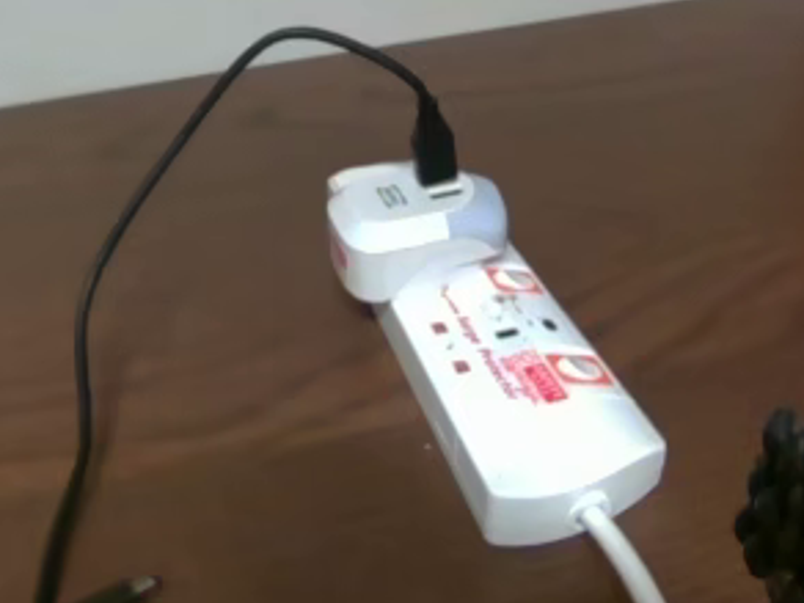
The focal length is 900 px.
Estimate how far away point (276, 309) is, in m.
0.39
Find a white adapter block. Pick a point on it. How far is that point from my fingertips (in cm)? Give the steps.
Where the fingertips would meet: pixel (284, 513), depth ≈ 9.5 cm
White adapter block: pixel (549, 439), depth ≈ 28.3 cm
Forward = object depth - fingertip depth = 28.3 - 9.5 = 18.8 cm
Right of the fingertips ≈ 8.4 cm
Down from the fingertips ≈ 4.6 cm
Distance = sqrt(forward^2 + right^2 + down^2) = sqrt(18.8^2 + 8.4^2 + 4.6^2) = 21.1 cm
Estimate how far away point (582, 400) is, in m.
0.29
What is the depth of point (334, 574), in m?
0.28
